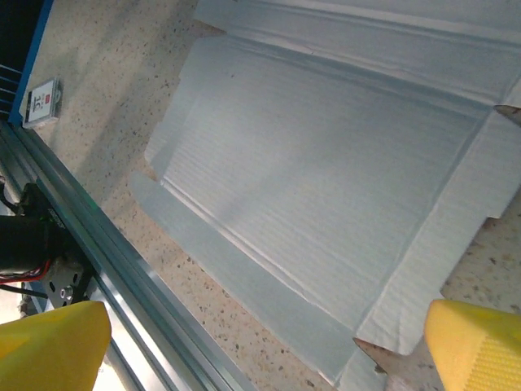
Is the alu rail located at column 107, row 245 on the gripper's right or left side? Answer in JSON.
=> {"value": "left"}
Is the paper box located at column 326, row 180 on the gripper's right or left side? Answer in JSON.
=> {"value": "right"}
find the forward offset of the alu rail located at column 107, row 245 from the fingertips along the tool axis
(Unit: mm) Roughly is fine. Answer in JSON.
=> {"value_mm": 192}
Along the direction of approach, how far does the paper box located at column 326, row 180 lie ahead of the tips, in mm? Roughly is fine. Answer in JSON.
=> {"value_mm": 104}
